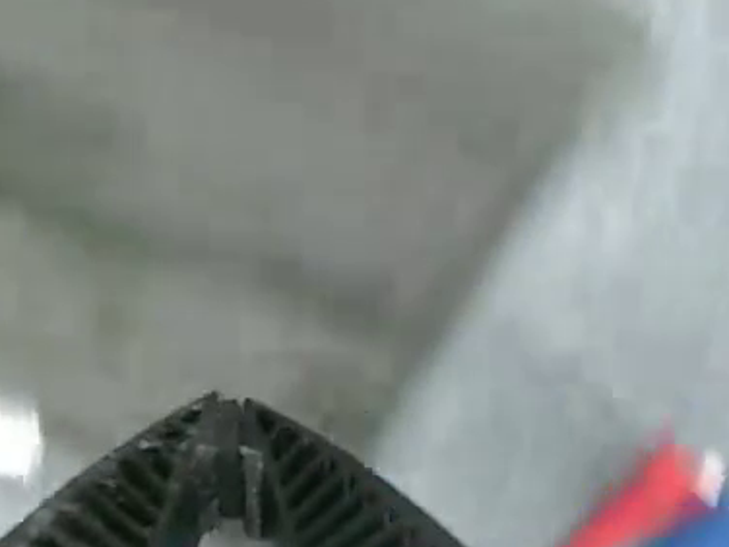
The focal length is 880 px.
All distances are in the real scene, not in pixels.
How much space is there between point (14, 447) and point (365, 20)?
0.133 metres

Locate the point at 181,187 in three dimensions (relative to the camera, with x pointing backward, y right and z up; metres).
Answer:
(-0.206, -0.043, 0.020)

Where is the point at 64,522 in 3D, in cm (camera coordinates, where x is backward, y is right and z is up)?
(-10.0, -3.5, -2.9)

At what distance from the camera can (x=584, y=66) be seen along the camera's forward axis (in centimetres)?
22.1

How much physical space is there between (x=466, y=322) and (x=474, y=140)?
46mm

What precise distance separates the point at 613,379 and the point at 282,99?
0.377 ft

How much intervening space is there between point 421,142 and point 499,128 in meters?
0.020

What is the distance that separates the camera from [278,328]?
217 mm

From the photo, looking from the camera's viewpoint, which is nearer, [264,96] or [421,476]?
[264,96]

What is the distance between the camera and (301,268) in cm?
21.6

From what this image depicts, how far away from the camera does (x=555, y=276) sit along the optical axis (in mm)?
231

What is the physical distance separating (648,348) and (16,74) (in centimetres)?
17.2

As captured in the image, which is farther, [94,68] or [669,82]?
[669,82]

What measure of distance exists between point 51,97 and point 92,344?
0.058 metres

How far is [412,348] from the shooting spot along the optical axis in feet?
0.742

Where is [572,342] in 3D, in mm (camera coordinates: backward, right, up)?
(-236, 54, -18)

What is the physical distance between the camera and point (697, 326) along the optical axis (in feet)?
0.798

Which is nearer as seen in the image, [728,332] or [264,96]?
[264,96]

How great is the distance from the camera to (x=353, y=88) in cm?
21.0

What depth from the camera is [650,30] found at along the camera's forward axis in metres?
0.223

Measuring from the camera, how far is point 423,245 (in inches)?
8.71
